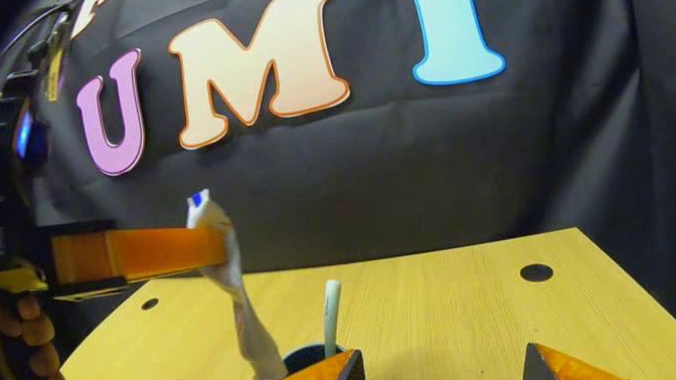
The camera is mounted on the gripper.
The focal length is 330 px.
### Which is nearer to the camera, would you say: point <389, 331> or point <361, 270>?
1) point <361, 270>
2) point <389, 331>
2

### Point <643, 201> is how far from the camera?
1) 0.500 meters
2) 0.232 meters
1

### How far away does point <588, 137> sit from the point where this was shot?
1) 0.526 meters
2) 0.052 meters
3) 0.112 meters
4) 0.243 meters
1

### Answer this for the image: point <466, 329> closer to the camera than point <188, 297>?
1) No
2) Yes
2

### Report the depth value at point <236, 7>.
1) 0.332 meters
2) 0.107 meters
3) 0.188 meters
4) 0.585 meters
4

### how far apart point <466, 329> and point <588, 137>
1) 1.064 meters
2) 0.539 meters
2

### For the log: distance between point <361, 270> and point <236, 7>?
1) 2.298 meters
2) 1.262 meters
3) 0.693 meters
3

